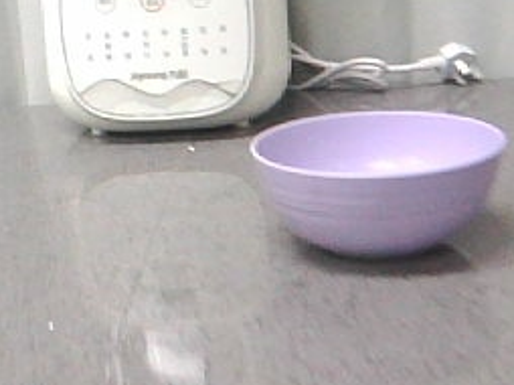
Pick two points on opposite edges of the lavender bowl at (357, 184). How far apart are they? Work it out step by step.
Actual span ≈ 11.4 cm
Edge pixels: (264, 184), (490, 184)
Span in pixels = 490 - 264 = 226 px
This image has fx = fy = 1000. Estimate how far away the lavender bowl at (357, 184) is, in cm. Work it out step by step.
Distance from the camera = focal length × actual span / span in pixels = 1000 × 11.4 / 226 = 50.4 cm
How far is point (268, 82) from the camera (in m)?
0.806
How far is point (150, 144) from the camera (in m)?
0.807
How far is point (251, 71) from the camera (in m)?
0.782
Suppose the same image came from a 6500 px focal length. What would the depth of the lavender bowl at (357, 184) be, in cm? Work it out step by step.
Distance from the camera = focal length × actual span / span in pixels = 6500 × 11.4 / 226 = 327.9 cm
